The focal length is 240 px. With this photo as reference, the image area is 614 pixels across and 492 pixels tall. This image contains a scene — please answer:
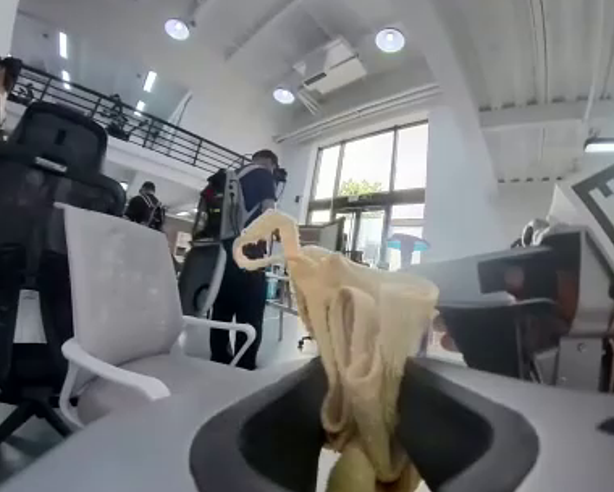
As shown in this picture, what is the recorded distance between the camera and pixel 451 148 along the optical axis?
3.77 meters

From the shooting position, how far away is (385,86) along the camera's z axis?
453.5cm

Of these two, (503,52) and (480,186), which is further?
(480,186)

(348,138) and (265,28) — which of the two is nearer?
(265,28)

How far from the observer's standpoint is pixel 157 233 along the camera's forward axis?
0.86m

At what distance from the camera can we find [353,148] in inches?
224.81

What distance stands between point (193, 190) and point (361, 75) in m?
4.43

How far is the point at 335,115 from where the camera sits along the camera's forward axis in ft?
17.18

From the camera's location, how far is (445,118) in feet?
12.73

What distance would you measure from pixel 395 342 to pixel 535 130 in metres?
3.14

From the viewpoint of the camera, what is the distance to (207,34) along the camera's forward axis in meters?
4.48

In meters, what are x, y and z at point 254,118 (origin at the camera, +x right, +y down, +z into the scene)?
(-1.488, -3.376, 6.176)

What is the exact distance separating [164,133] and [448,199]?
5.94m

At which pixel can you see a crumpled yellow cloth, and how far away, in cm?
[372, 330], 8.3 cm

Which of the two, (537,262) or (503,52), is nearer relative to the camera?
(537,262)

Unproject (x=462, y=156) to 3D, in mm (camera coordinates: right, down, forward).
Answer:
(2712, -1613, 3609)

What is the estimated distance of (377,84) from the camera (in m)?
4.68

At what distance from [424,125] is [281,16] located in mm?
3747
